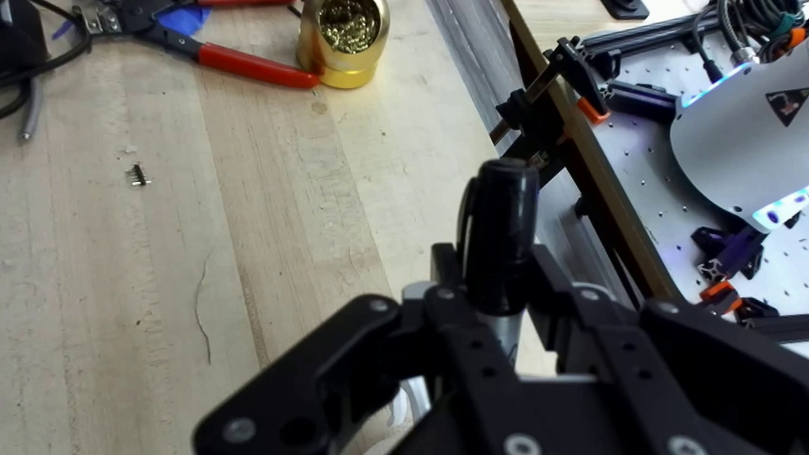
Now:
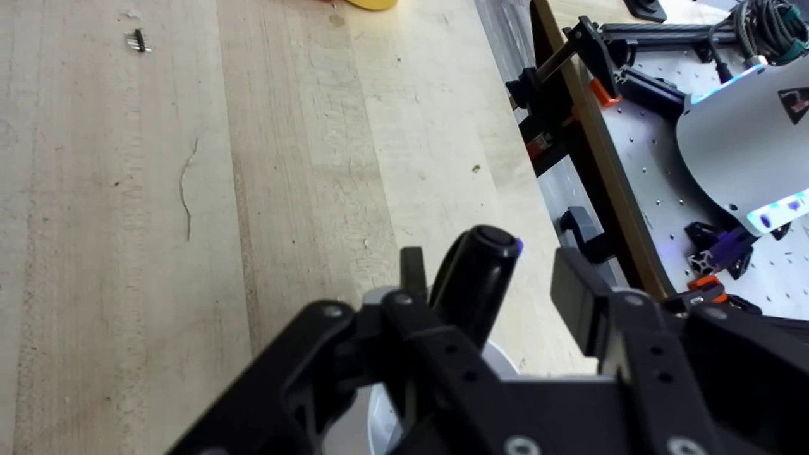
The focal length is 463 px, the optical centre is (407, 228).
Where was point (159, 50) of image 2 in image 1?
[158, 180]
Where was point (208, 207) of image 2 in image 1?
[224, 327]
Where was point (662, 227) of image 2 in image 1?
[667, 240]
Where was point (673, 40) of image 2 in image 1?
[657, 40]
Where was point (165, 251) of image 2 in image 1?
[190, 380]
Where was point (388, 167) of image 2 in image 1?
[386, 248]
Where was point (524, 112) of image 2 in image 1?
[517, 133]
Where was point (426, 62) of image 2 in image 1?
[410, 130]
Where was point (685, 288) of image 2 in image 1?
[698, 299]
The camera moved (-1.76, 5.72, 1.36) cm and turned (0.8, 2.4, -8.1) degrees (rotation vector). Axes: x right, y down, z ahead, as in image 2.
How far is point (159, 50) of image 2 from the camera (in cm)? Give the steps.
Same point in image 1: (158, 180)
Lens distortion: small
With the camera's turn undone = (158, 180) rotated by (-0.8, -2.4, 8.1) degrees = (142, 149)
Parallax in y = 149 − 50 = 99 px
Pixels from centre = 149 − 228 = -79 px
Depth = (focal length × move down − pixels from centre × move ahead) / parallax = (463 × 5.72 − (-79) × 1.36) / 99 = (2648.36 − (-107.44)) / 99 = 2755.8 / 99 = 27.8 cm
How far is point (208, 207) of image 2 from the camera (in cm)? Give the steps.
Same point in image 1: (224, 327)
Lens distortion: small
With the camera's turn undone = (224, 327) rotated by (-0.8, -2.4, 8.1) degrees = (188, 307)
Parallax in y = 307 − 207 = 100 px
Pixels from centre = 307 − 228 = 79 px
Depth = (focal length × move down − pixels from centre × move ahead) / parallax = (463 × 5.72 − 79 × 1.36) / 100 = (2648.36 − 107.44) / 100 = 2540.92 / 100 = 25.4 cm
